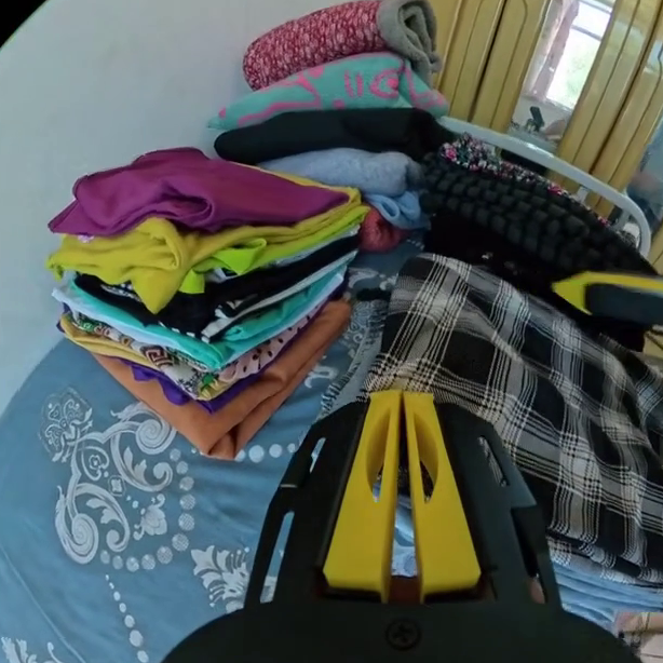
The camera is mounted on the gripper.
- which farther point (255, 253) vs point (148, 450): point (148, 450)
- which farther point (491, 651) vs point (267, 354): point (267, 354)
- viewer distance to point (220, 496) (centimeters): 32.9
